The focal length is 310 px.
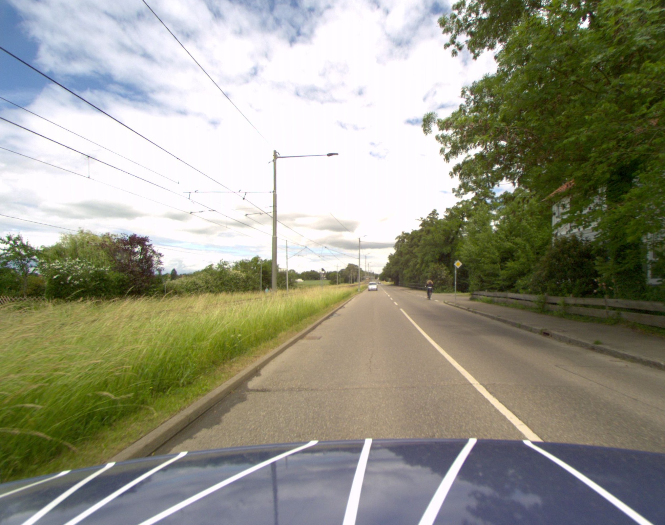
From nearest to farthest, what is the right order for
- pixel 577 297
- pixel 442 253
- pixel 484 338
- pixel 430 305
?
pixel 484 338, pixel 577 297, pixel 430 305, pixel 442 253

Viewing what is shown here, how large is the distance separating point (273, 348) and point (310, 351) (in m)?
0.90

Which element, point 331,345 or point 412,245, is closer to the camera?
point 331,345

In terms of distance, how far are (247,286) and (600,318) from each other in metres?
47.8

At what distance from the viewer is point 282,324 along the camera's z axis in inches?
398

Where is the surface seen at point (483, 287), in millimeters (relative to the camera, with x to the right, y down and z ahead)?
(11562, 1856, 22015)

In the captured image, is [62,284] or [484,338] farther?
[62,284]

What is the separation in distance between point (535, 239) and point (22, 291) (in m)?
39.7

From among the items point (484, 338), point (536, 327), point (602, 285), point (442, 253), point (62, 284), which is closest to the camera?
point (484, 338)

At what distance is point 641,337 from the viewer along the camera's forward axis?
698 cm

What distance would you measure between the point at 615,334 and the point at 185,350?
10395 millimetres

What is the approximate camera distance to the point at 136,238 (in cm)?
2997

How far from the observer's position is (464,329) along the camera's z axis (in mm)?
9766

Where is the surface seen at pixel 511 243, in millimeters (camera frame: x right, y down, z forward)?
(12447, -1364, 20046)

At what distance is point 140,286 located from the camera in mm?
29603

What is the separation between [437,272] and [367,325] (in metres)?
32.5

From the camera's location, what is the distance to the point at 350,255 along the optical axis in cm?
4970

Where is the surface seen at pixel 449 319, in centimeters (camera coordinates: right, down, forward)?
(497, 240, 1232)

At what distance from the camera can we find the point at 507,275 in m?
19.9

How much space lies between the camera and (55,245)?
2282 inches

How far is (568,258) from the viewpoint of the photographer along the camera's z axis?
572 inches

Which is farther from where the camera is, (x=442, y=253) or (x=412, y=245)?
(x=412, y=245)

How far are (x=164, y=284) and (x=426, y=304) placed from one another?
1081 inches
